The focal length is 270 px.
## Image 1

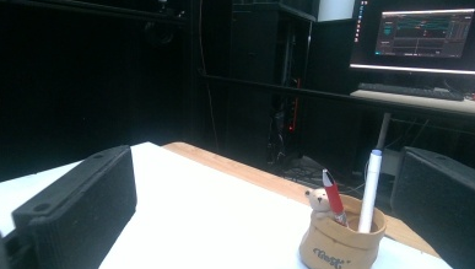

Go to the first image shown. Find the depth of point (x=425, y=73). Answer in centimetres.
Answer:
Approx. 133.4 centimetres.
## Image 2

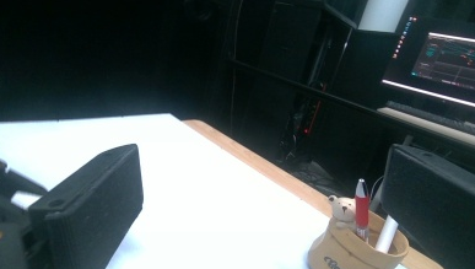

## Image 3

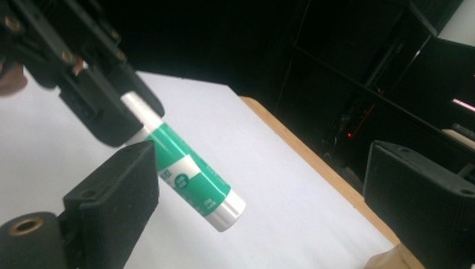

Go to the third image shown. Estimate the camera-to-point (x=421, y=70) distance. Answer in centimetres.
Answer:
Approx. 168.0 centimetres.
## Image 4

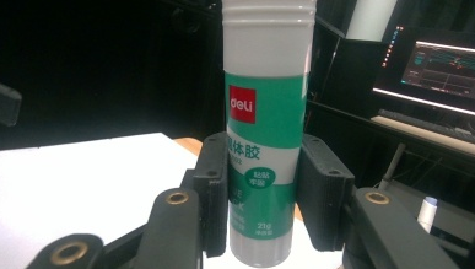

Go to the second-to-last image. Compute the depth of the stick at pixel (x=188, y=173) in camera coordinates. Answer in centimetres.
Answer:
Approx. 15.0 centimetres.
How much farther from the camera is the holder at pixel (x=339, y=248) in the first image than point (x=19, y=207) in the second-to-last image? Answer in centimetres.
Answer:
7.1 centimetres.
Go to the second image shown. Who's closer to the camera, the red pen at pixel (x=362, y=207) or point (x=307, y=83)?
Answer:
The red pen at pixel (x=362, y=207).
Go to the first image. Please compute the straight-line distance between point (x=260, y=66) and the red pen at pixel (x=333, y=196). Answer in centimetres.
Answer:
Approx. 136.3 centimetres.
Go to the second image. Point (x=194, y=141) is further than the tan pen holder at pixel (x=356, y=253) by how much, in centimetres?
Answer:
Approx. 29.6 centimetres.
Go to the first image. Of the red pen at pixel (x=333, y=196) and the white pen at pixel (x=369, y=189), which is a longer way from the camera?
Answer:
The white pen.
